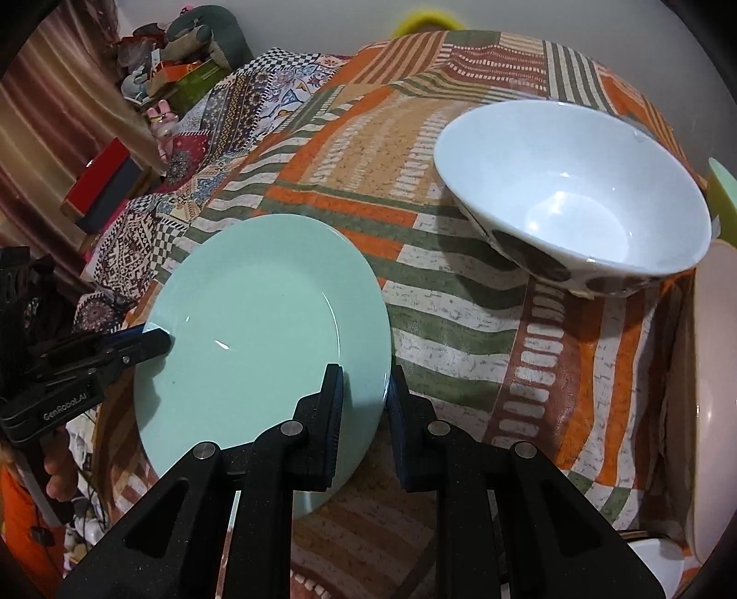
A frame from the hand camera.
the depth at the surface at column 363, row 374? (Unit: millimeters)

122 mm

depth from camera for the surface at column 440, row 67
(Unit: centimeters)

28.5 cm

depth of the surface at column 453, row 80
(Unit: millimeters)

275 mm

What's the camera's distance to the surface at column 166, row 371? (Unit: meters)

0.158 m

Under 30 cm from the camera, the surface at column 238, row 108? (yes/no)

no

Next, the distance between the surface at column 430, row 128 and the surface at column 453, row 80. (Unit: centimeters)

19.8 cm

